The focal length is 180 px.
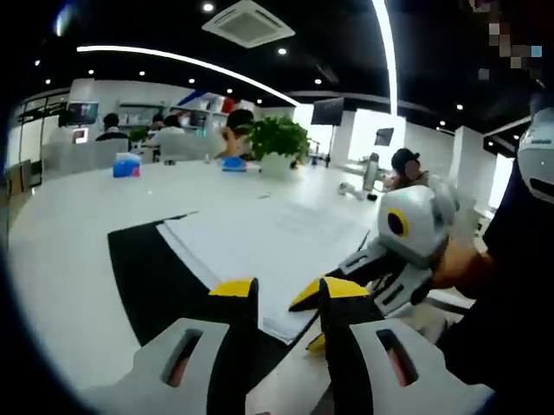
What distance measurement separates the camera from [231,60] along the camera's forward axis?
3.229 meters

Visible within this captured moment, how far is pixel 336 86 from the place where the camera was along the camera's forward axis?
166.96 inches

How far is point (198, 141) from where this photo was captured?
2.198m

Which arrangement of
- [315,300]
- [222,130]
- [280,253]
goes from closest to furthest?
1. [315,300]
2. [280,253]
3. [222,130]

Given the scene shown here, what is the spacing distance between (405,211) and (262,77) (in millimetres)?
5490

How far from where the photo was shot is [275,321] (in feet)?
0.504

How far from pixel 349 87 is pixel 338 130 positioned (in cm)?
142.4

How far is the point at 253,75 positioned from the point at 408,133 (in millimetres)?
4766

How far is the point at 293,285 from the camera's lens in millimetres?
210

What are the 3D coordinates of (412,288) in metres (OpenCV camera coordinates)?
(0.113, 0.077, 0.121)

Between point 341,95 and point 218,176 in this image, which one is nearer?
point 218,176

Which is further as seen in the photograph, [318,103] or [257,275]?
[318,103]

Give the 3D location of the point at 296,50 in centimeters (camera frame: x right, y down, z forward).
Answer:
(22.0, -299.8, 269.5)

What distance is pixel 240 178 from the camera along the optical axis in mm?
775

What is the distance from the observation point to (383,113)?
4.447 meters

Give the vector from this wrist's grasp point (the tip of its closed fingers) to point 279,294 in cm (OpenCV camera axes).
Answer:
(-0.5, 5.6, 6.8)

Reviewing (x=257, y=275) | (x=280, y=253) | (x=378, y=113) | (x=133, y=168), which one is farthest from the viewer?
(x=378, y=113)

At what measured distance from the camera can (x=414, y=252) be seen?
0.431ft

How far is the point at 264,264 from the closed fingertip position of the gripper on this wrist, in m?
0.128

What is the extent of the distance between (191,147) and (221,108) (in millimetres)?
3588

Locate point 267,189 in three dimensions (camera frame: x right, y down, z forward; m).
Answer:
(-0.063, -0.046, 0.659)

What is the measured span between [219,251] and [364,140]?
5466 millimetres

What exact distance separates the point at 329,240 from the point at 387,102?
5.426m

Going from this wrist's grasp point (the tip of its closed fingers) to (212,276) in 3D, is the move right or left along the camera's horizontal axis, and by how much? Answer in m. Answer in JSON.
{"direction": "left", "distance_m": 0.088}

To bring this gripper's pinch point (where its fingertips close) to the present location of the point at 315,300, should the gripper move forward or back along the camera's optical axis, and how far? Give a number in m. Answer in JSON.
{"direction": "forward", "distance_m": 0.047}

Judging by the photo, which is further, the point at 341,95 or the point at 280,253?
the point at 341,95

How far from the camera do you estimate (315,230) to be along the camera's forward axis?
0.371 meters
